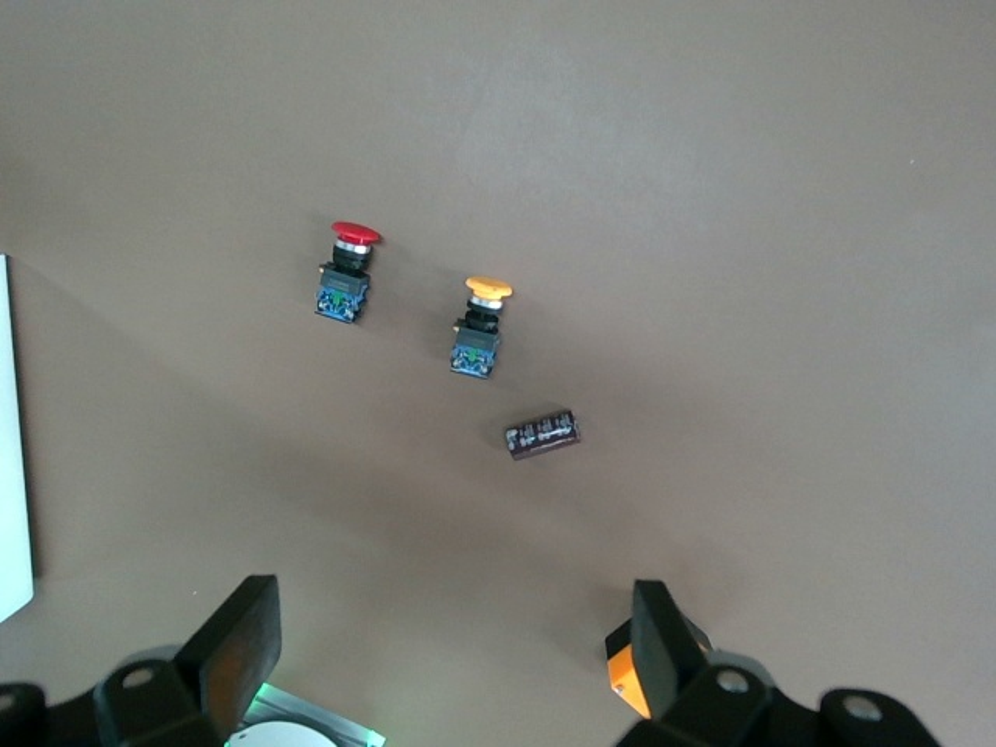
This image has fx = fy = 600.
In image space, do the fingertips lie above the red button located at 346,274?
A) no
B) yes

A)

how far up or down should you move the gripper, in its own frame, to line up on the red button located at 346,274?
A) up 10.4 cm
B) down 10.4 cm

A)

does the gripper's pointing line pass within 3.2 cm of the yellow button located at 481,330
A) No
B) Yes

A)

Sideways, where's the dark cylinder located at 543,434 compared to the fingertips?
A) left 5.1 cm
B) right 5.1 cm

B)

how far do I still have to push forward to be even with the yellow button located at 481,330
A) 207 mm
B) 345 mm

B)

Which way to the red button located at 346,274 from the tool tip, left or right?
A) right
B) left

B)

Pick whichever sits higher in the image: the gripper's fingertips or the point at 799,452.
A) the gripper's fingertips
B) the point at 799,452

B)

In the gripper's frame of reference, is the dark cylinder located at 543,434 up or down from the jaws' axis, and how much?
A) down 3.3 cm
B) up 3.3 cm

A)

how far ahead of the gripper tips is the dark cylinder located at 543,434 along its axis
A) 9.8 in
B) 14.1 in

B)

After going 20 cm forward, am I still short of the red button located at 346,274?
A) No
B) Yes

B)

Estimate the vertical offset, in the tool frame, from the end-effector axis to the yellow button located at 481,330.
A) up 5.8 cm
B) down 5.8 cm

A)

